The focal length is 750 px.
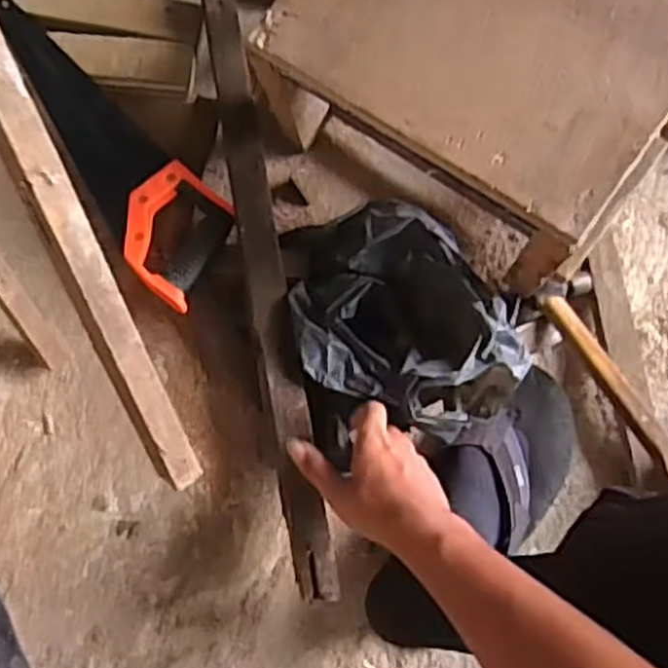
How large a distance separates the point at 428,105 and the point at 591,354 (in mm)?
299

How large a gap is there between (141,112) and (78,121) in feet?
0.227

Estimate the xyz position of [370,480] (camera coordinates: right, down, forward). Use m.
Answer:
(0.026, 0.108, 0.576)

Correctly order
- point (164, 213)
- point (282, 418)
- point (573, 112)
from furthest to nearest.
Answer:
point (164, 213)
point (282, 418)
point (573, 112)

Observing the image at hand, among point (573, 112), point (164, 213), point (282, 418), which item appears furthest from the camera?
point (164, 213)

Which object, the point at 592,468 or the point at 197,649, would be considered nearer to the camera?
the point at 197,649

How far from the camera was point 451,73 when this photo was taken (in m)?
0.611

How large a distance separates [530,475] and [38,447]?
468 mm

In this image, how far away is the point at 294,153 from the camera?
0.825 m

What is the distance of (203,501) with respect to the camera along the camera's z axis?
2.309 ft

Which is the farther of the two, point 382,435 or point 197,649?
point 197,649

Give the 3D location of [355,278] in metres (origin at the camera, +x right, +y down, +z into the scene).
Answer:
(0.020, -0.055, 0.726)

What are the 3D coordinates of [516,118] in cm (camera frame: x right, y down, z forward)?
(14.5, -17.3, 60.1)

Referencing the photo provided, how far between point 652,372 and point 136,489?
1.790 ft

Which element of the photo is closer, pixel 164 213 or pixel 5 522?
pixel 5 522

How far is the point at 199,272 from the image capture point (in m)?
0.744

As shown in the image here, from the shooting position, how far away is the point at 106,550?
684 mm

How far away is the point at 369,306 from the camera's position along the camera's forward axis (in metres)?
0.762

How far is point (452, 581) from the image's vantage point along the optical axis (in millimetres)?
480

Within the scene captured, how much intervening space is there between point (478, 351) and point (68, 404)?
15.36 inches

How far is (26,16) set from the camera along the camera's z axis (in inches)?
31.77

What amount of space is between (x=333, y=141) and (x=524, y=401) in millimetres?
344

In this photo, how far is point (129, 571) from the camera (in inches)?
26.86
